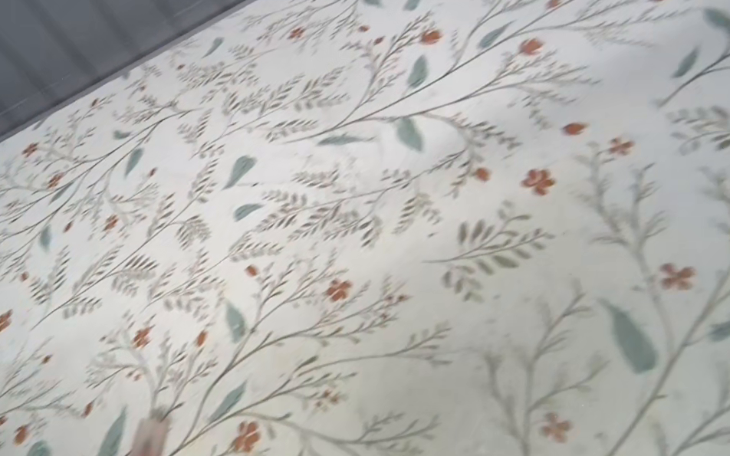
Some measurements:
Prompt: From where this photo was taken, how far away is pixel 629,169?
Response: Pixel 629,169 lies at roughly 29.1 centimetres from the camera.

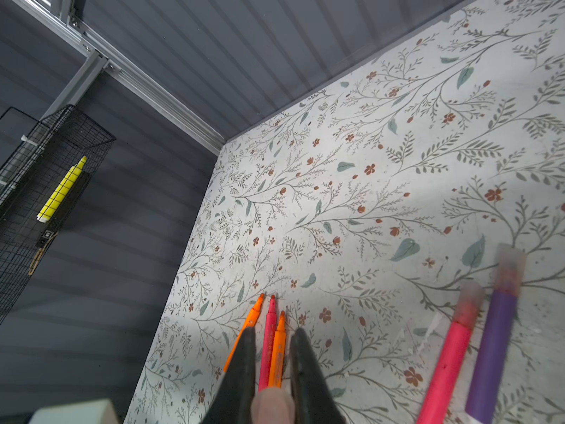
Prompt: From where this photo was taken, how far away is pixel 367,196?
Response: Pixel 367,196 lies at roughly 33.4 centimetres from the camera.

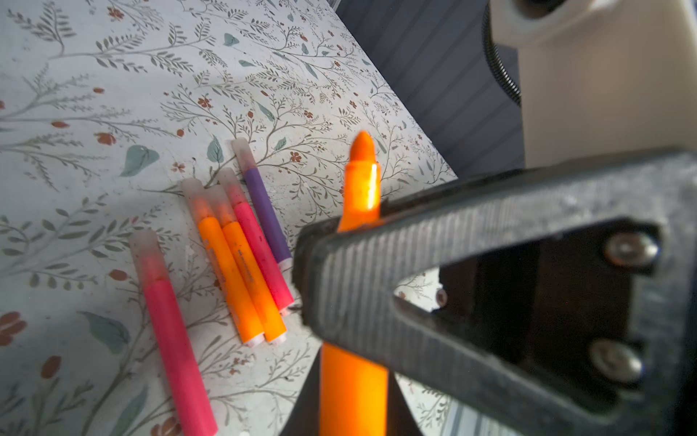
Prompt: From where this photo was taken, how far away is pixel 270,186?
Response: Pixel 270,186 lies at roughly 25.8 centimetres from the camera.

